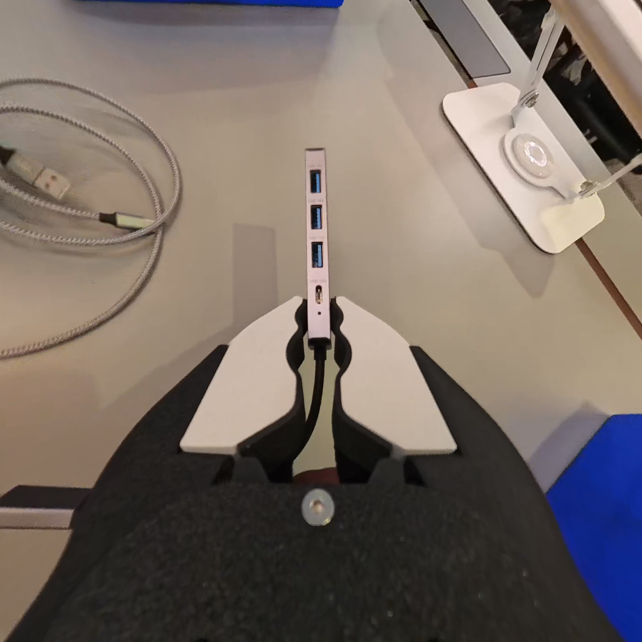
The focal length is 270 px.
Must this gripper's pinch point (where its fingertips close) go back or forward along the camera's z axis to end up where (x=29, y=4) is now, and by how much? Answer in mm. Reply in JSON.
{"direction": "forward", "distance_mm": 56}

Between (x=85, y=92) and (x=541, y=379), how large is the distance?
43.7 centimetres

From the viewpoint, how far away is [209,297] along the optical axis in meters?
0.183

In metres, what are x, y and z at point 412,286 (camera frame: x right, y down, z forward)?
(0.080, -0.030, 0.236)

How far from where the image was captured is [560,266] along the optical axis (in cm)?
30.3

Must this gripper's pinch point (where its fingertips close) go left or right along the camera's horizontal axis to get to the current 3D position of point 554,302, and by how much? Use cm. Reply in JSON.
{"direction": "right", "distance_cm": 24.7}

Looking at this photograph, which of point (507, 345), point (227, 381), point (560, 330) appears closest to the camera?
point (227, 381)

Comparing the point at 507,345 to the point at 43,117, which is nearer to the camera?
the point at 43,117

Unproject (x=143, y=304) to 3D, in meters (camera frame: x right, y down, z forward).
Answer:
(-0.112, -0.011, 0.170)

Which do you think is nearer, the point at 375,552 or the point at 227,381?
the point at 375,552

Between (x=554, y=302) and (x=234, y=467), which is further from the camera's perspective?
(x=554, y=302)

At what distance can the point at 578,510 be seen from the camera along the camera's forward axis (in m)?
0.188

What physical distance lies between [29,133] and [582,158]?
0.606m

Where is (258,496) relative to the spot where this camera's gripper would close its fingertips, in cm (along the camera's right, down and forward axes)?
(-1.1, 4.3, -9.3)

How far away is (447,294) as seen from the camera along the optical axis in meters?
0.245

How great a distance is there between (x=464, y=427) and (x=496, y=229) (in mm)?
295

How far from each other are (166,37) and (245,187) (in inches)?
6.01

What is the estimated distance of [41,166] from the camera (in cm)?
16.8

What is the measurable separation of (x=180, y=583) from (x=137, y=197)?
220 millimetres

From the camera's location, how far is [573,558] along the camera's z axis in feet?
0.526

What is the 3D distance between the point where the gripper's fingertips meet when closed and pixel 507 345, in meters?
0.206

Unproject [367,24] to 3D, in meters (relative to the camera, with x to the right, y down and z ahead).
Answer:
(0.055, -0.348, 0.316)

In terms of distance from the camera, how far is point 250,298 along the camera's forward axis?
191 mm

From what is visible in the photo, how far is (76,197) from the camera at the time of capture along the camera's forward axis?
0.175 meters

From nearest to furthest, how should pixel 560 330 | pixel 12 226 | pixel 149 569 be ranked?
pixel 149 569, pixel 12 226, pixel 560 330

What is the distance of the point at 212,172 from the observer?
208 millimetres

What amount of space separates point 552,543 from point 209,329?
0.578 ft
